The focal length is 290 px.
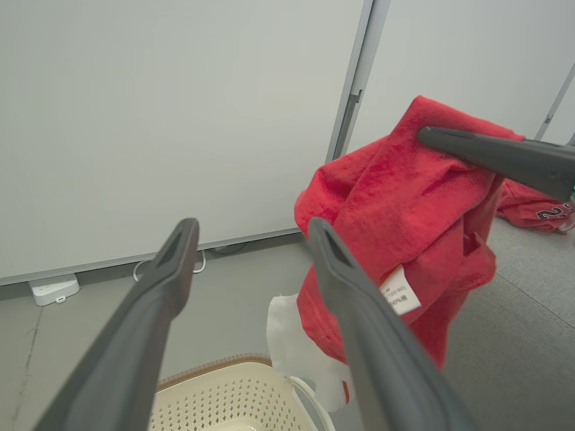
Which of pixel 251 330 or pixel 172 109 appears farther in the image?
pixel 251 330

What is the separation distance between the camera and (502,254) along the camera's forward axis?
0.458m

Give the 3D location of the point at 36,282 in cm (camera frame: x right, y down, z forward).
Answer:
(-58.8, 15.9, 63.4)

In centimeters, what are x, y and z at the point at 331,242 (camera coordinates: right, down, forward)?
(1.3, 0.8, 9.0)

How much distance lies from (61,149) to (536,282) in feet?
2.625

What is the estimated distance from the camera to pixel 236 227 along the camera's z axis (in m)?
0.820

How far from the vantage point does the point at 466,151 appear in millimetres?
165

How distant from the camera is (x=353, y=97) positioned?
0.794 m

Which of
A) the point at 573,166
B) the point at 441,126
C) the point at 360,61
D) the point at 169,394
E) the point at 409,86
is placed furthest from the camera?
the point at 409,86

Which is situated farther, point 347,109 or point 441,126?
point 347,109

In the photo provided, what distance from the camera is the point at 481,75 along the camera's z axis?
37.98 inches

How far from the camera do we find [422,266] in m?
0.161

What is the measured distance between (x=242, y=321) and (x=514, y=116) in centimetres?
127.4

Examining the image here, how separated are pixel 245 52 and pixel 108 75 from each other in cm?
26.9

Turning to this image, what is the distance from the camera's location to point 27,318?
586mm

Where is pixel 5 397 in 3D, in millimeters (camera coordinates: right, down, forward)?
(-490, 320, 455)

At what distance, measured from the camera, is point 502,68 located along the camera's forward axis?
0.992 metres

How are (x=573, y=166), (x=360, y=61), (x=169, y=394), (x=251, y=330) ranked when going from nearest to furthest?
1. (x=573, y=166)
2. (x=169, y=394)
3. (x=251, y=330)
4. (x=360, y=61)

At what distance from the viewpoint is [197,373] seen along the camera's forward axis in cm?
41.6

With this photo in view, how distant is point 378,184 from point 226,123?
53.6 cm

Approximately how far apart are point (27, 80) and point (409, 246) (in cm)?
61.6

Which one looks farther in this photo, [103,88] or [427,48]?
[427,48]

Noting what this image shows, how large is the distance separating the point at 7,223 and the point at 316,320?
66.2cm
